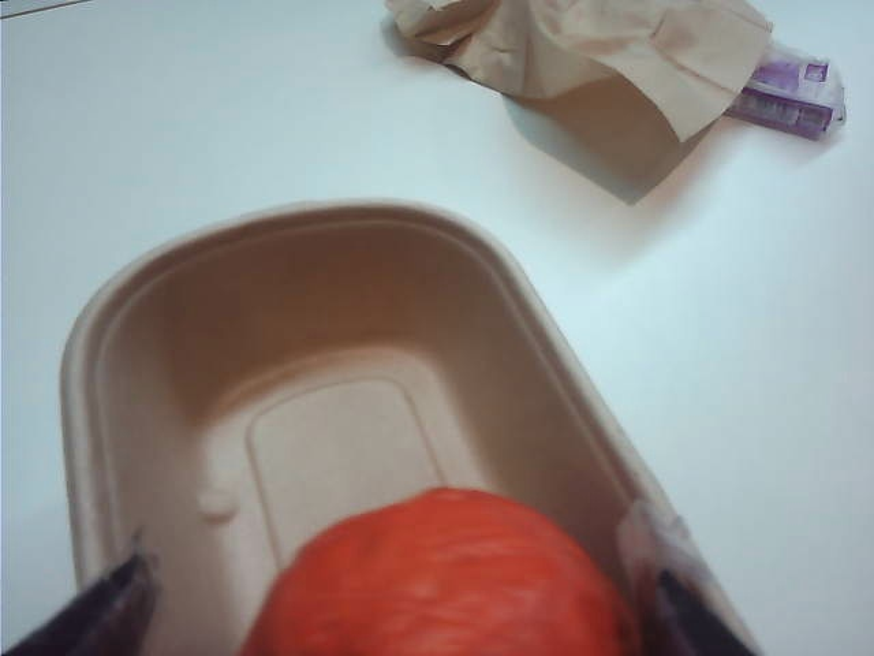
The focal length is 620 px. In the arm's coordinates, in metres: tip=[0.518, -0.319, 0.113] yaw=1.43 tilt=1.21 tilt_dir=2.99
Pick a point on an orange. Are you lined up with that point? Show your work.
Orange: at (445, 574)
Spot straight below the gripper: (387, 578)
Offset right in the image ≈ 0.008 m
Offset up in the image ≈ -0.001 m
Image right, in the arm's axes = (cos(yaw), sin(yaw)) = (cos(1.43), sin(1.43)) = (0.140, 0.990)
Image up, in the arm's axes = (-sin(yaw), cos(yaw)) = (-0.990, 0.140)
Move = offset right × image right + offset up × image up = 0.008 × (0.140, 0.990) + (-0.001) × (-0.990, 0.140) = (0.002, 0.008) m
New position = tip + move = (0.518, -0.319) + (0.002, 0.008) = (0.520, -0.311) m
Distance to move = √(0.002² + 0.008²) = 0.008 m
Lined up (within 0.02 m)? 0.008 < 0.02, so yes
